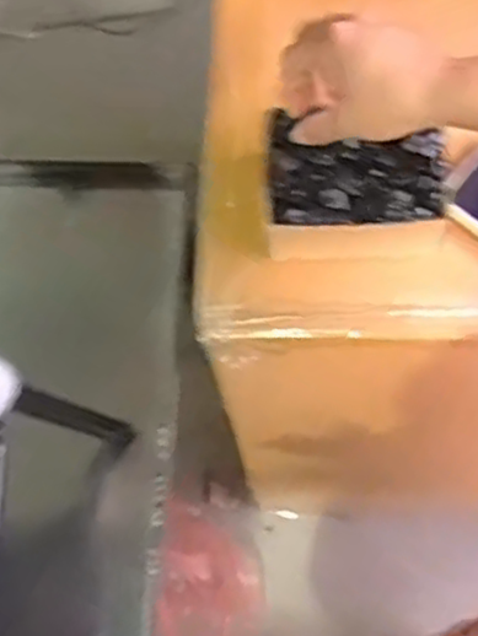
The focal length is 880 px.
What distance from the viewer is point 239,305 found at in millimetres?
611

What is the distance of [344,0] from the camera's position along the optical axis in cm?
71.5

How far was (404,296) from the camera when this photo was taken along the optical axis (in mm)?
609

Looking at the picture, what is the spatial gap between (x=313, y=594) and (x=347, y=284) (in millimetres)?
874

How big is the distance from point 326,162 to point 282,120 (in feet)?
0.135

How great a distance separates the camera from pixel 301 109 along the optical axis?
577 millimetres

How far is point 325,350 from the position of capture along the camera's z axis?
623 mm

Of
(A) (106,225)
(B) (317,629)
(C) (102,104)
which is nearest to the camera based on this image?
(A) (106,225)

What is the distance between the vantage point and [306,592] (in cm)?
135.4

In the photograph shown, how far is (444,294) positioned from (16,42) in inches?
51.78

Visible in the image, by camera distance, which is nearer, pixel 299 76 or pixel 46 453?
pixel 299 76

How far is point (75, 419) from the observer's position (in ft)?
2.165

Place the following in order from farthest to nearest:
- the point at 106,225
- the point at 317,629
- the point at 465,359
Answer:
the point at 317,629 > the point at 106,225 > the point at 465,359

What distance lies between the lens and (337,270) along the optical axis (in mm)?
616

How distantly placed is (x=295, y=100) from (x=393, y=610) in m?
1.011

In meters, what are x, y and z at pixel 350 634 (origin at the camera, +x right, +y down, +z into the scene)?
(0.176, 0.498, 1.354)

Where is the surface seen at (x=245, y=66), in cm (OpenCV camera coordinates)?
(0.5, -19.1, 67.4)

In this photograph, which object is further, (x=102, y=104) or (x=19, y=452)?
(x=102, y=104)

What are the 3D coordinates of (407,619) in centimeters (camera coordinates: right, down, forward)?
(26.5, 47.5, 135.3)

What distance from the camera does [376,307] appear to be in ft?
1.992

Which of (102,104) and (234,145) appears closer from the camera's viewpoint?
(234,145)

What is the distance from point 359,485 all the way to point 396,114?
2.012 feet

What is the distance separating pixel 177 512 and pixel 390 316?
2.698ft
